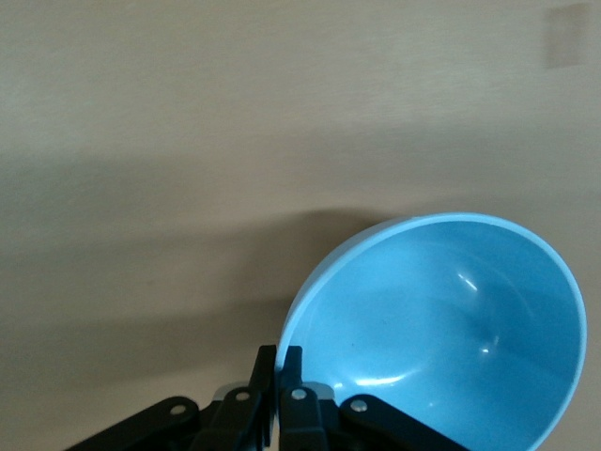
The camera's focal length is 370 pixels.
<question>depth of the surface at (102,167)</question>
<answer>Around 6.6in.</answer>
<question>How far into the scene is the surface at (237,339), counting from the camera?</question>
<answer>Around 7.8in.</answer>
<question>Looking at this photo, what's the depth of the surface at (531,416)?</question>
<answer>Around 5.8in.</answer>
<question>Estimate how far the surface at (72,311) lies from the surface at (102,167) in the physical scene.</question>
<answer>Around 2.9in.</answer>
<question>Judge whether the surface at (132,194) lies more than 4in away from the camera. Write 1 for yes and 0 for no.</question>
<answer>1</answer>
